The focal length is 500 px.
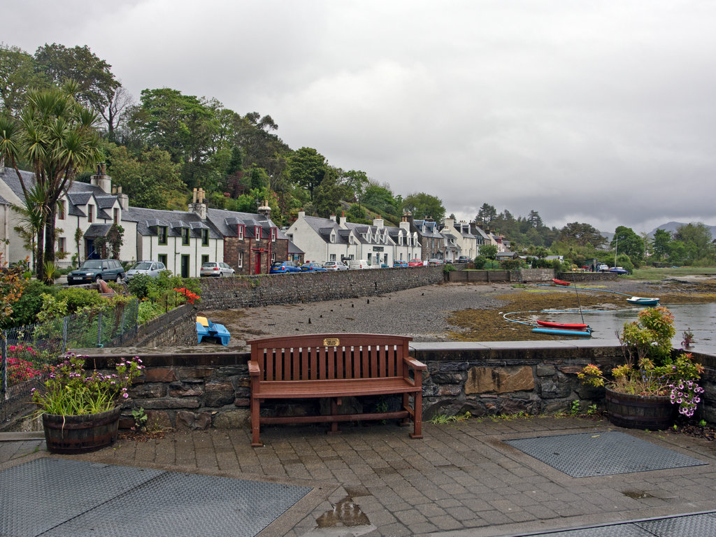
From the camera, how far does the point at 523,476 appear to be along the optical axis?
4277mm

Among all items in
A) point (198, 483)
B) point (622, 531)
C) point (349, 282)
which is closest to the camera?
point (622, 531)

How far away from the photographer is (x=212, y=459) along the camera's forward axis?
180 inches

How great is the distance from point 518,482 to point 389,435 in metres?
1.52

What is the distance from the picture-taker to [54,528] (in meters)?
3.31

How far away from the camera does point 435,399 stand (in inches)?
229

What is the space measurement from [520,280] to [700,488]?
233 ft

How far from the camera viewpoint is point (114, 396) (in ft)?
16.8

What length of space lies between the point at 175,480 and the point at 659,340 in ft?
17.4

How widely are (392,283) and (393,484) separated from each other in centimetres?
4717

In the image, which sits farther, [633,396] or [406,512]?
[633,396]

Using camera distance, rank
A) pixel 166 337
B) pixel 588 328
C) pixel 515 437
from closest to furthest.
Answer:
1. pixel 515 437
2. pixel 166 337
3. pixel 588 328

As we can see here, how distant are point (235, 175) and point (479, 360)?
76.5 meters

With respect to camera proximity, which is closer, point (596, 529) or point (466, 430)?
point (596, 529)

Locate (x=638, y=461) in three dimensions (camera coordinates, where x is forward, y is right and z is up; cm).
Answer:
(462, 258, -178)

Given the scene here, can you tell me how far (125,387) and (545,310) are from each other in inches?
1408

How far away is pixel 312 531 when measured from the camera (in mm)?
3322

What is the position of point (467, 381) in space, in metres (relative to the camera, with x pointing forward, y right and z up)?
(5.91, 1.28, -1.33)

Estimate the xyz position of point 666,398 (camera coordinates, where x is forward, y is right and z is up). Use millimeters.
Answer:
(5461, 3342, -1415)

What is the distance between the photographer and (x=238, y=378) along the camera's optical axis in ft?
17.8

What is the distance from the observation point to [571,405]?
6.10m

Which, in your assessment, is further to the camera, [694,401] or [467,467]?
[694,401]

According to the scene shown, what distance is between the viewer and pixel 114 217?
40188 millimetres
